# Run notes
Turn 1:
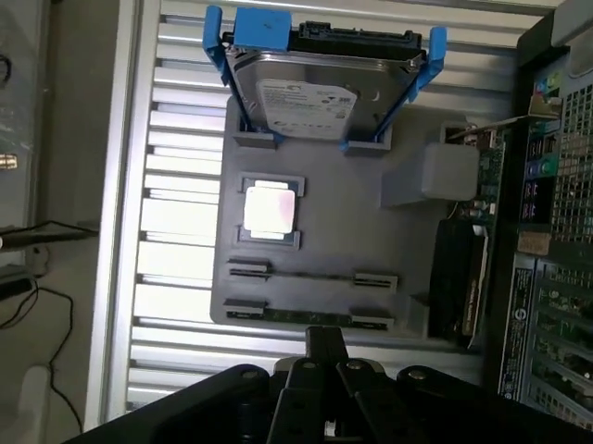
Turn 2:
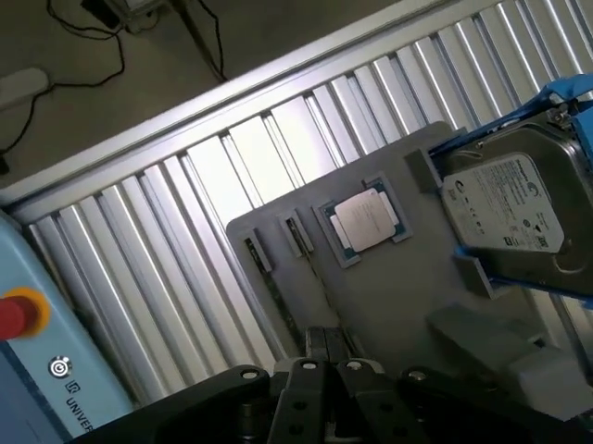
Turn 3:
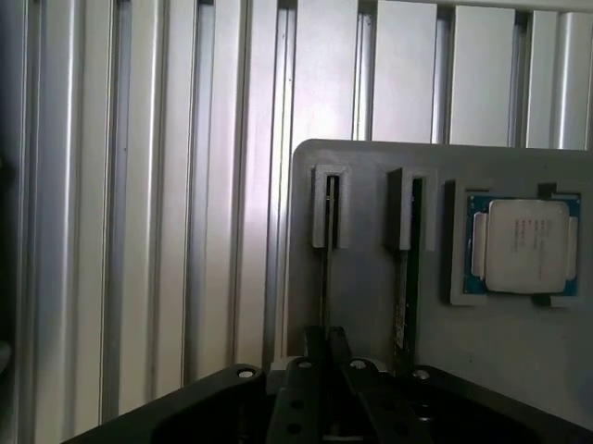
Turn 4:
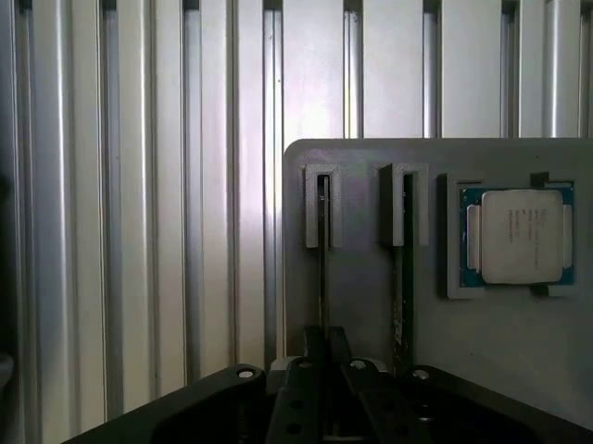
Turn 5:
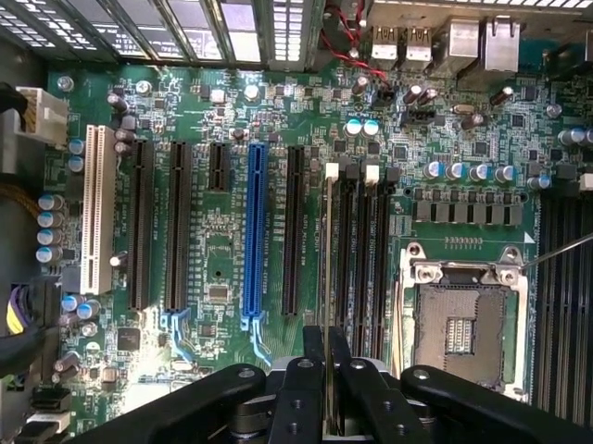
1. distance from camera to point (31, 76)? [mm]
188
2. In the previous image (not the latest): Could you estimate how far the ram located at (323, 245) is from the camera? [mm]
162
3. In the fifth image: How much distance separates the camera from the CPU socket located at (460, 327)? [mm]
201
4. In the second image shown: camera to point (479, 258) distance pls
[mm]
282
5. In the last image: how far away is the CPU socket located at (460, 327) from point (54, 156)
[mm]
241
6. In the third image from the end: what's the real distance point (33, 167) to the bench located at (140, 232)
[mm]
61
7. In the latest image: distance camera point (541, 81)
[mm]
204
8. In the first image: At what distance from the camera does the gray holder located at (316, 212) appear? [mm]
326
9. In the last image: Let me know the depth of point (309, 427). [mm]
75
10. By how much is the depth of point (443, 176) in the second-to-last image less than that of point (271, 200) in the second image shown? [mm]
140
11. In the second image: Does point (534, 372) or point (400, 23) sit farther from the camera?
point (400, 23)
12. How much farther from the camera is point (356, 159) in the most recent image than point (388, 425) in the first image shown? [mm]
126
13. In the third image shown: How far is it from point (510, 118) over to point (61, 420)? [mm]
270
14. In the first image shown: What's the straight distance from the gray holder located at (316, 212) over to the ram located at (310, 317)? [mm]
94
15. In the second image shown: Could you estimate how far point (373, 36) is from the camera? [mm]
320
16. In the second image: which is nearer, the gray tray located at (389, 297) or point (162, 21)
gray tray located at (389, 297)
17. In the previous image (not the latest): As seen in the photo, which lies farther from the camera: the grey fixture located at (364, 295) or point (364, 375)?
grey fixture located at (364, 295)
